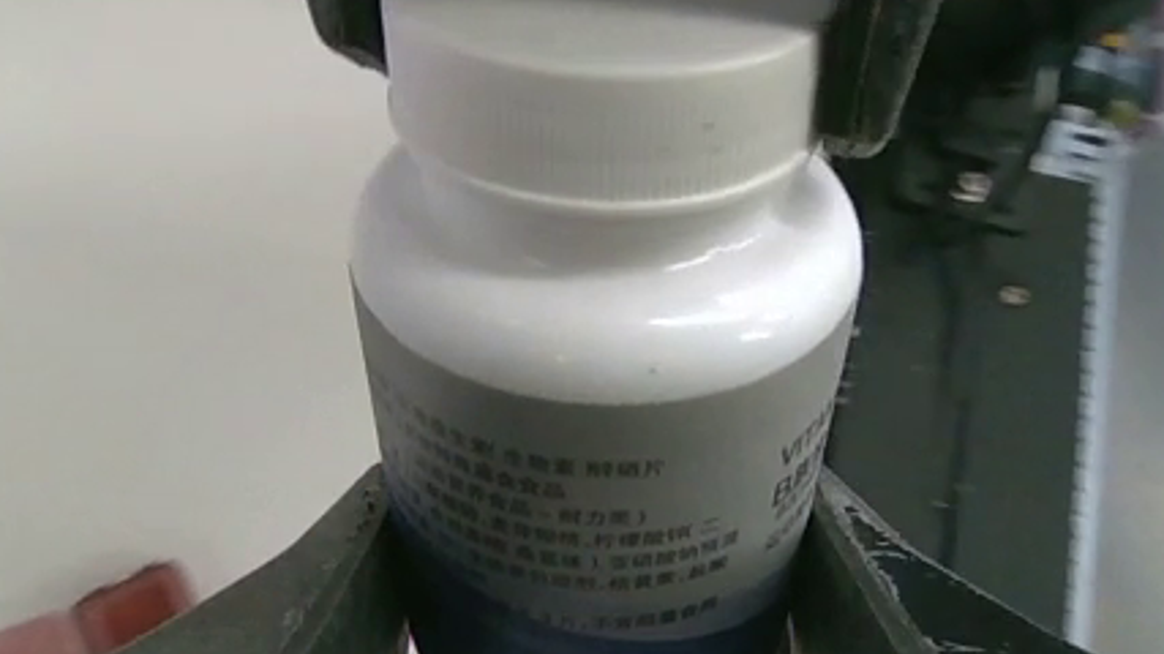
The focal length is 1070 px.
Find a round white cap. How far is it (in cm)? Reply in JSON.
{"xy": [611, 50], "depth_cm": 8.1}
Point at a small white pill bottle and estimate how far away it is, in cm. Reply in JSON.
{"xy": [606, 257], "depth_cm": 8.9}
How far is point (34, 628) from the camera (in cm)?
36.2
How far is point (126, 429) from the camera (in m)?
0.41
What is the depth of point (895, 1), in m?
0.08
